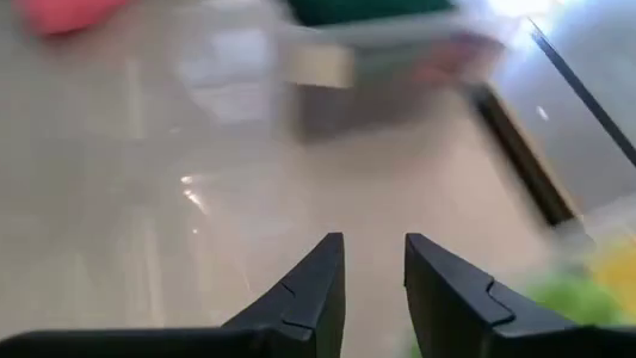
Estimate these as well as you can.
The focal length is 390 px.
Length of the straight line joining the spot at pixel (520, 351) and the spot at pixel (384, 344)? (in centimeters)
28.9 centimeters
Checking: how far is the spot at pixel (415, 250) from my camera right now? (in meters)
0.092 meters
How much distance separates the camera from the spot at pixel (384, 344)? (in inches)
12.3 inches
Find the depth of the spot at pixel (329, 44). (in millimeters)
298 millimeters
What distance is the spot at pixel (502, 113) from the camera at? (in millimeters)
450 millimeters
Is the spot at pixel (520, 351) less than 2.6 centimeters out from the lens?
No
